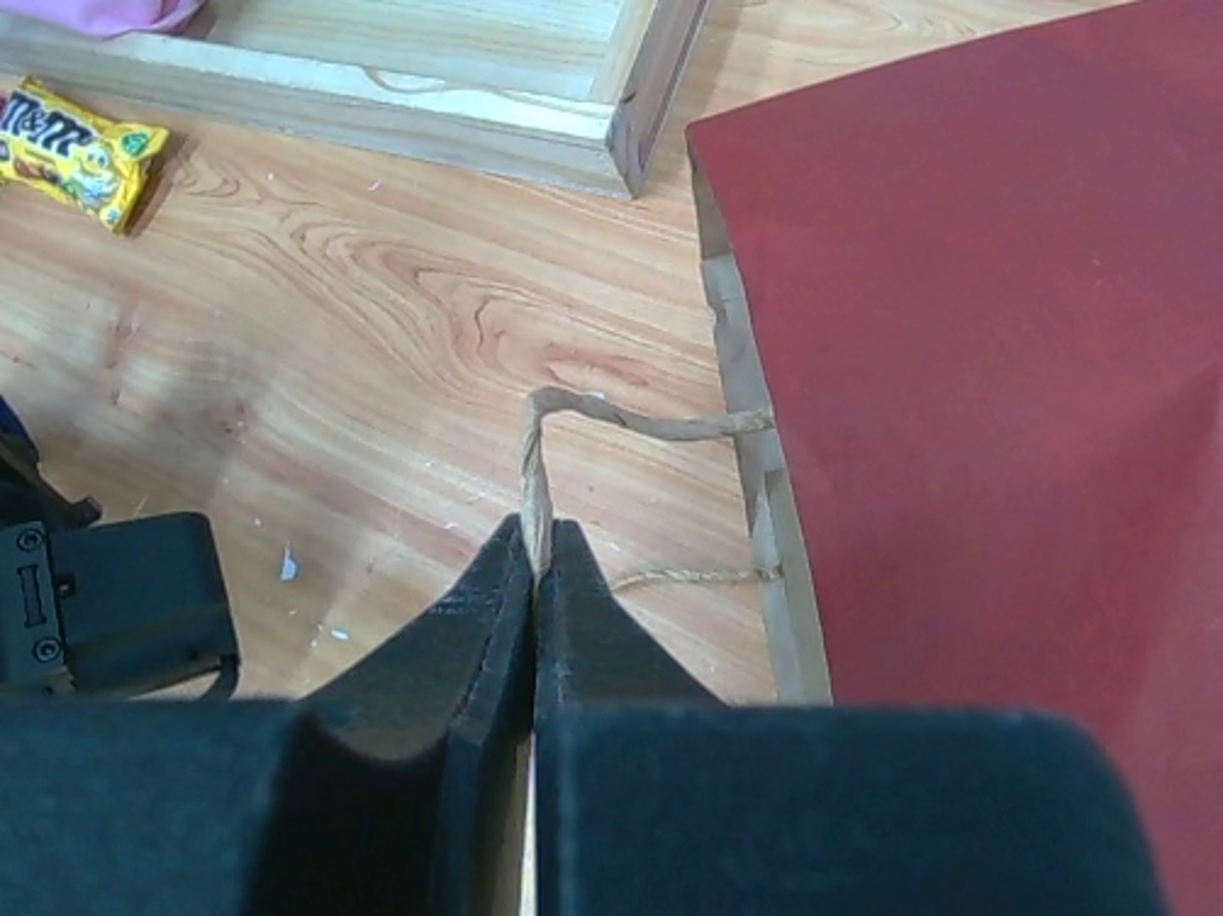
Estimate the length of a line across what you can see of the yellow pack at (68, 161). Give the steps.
True span: about 5.1 cm
Opposite edges: (53, 198), (89, 113)
Apparent span = sqrt((89 - 53)^2 + (198 - 113)^2) = 92 px
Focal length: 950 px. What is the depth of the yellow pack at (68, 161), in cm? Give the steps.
Distance = focal length * true span / apparent span = 950 * 5.1 / 92 = 52.7 cm
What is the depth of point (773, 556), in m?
0.37
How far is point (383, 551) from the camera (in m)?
0.42
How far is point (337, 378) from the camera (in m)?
0.45
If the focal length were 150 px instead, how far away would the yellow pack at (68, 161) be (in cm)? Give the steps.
Distance = focal length * true span / apparent span = 150 * 5.1 / 92 = 8.3 cm
